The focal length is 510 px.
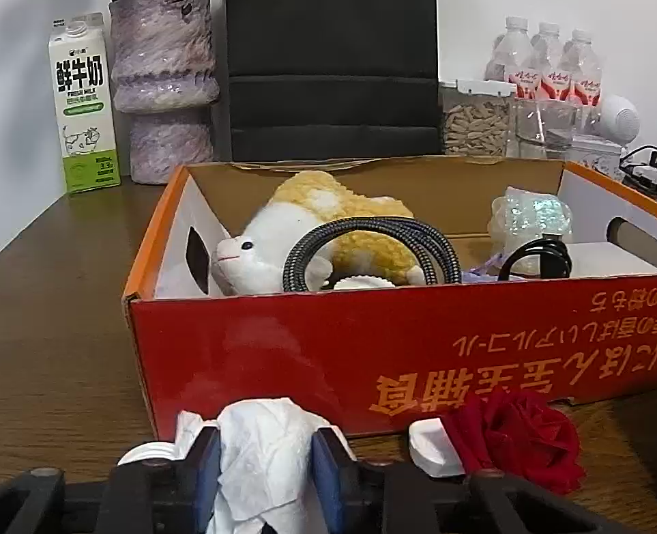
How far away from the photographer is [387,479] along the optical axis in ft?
0.305

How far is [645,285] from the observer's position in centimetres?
19.5

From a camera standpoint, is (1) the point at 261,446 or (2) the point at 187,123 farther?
(2) the point at 187,123

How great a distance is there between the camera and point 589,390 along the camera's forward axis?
0.218m

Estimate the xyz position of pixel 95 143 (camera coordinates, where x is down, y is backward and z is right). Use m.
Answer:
(-0.162, -0.584, -0.289)

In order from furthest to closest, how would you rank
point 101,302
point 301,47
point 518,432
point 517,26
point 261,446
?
point 517,26 > point 301,47 > point 101,302 > point 518,432 > point 261,446

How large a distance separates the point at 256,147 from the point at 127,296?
46.2 cm

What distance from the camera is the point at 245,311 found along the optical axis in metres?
0.168

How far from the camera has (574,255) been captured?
28.7cm

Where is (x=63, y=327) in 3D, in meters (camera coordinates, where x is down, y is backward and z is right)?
(0.036, -0.288, -0.165)

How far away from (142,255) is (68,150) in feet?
1.561

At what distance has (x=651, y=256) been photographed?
0.311 m

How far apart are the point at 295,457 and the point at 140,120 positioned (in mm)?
542

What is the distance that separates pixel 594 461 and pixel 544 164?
0.290 metres

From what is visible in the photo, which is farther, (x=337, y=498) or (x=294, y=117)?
(x=294, y=117)

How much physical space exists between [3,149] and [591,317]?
30.81 inches

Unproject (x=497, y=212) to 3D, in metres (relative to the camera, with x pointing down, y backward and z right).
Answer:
(-0.041, -0.354, 0.122)

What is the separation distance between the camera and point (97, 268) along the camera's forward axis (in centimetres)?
37.0

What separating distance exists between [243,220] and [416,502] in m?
0.325

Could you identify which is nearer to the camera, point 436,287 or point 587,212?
point 436,287

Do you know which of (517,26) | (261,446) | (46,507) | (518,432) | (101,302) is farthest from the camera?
(517,26)

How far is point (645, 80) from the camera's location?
738mm

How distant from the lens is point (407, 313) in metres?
0.179
